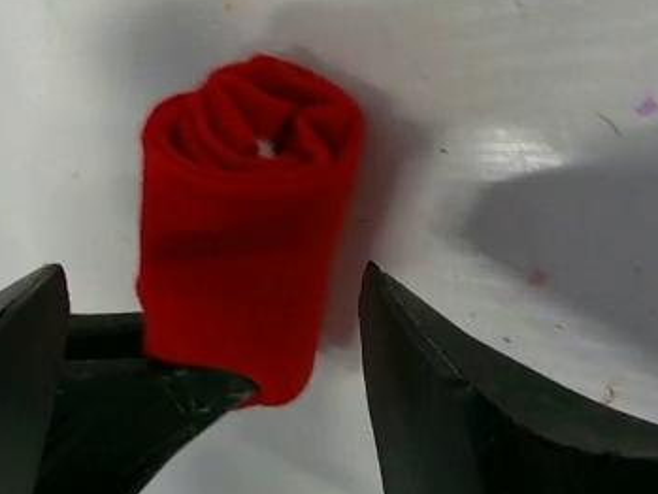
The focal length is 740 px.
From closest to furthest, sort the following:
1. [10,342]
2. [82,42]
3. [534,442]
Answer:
[534,442] → [10,342] → [82,42]

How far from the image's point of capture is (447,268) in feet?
0.538

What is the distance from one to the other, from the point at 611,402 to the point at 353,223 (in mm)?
66

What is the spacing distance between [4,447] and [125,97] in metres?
0.140

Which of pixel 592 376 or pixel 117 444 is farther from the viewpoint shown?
pixel 117 444

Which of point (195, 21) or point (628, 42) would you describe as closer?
point (628, 42)

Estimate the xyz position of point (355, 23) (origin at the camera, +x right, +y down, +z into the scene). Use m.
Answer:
(0.005, -0.046, 0.151)

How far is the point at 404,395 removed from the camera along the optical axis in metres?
0.117

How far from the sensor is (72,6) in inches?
8.76

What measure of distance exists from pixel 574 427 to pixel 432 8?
0.085 m

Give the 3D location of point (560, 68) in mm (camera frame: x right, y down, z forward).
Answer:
(38, -30, 126)

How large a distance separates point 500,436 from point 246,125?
0.097 metres

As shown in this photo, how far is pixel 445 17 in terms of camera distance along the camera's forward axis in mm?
136

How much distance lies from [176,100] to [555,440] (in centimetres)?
11.6

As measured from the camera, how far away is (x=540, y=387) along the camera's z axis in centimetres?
9.4

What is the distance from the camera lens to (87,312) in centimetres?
32.7

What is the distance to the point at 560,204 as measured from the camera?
0.138 m

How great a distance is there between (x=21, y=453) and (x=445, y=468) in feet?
0.223

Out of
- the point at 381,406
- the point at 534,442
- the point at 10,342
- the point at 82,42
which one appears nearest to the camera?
the point at 534,442

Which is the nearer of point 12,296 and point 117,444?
point 12,296

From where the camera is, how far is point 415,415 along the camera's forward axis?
109mm

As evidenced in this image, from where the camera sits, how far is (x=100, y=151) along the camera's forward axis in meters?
0.252

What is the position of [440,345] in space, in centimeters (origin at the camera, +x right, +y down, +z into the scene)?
(1.5, 1.4, 10.6)
